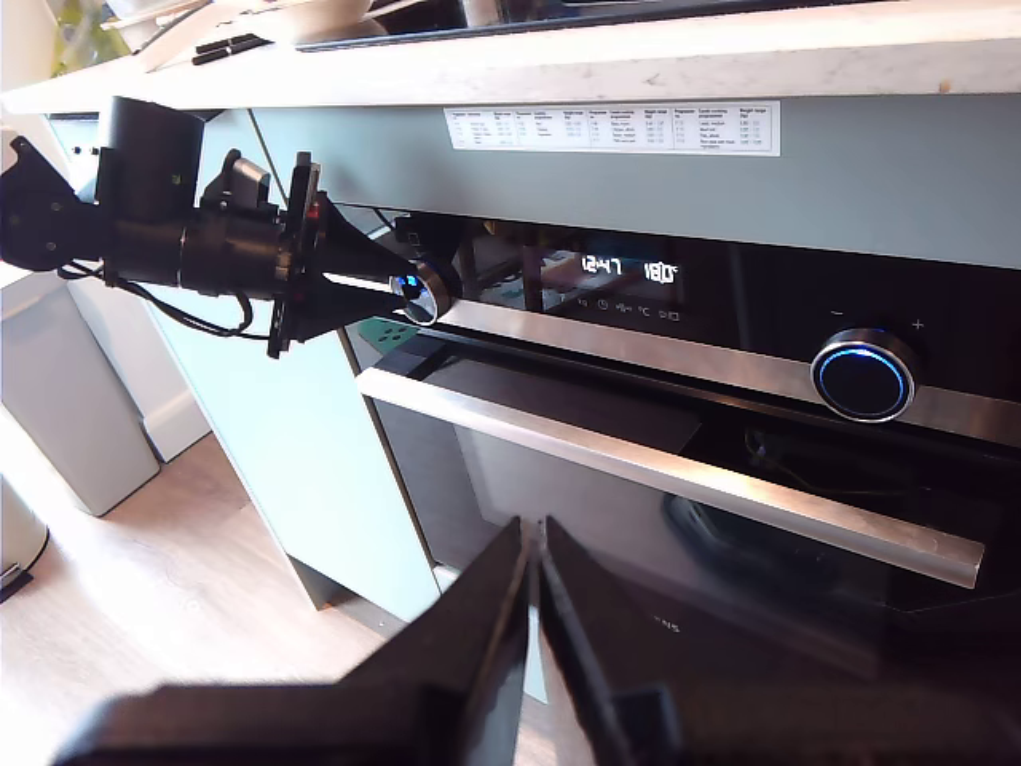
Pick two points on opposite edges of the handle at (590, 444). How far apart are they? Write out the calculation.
Physical span ~ 53.0 cm
Opposite edges: (364, 373), (979, 567)
Apparent span = sqrt((979 - 364)**2 + (567 - 373)**2) = 645 px
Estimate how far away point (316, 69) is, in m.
0.530
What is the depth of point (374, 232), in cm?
63.1
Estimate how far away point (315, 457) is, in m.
0.945
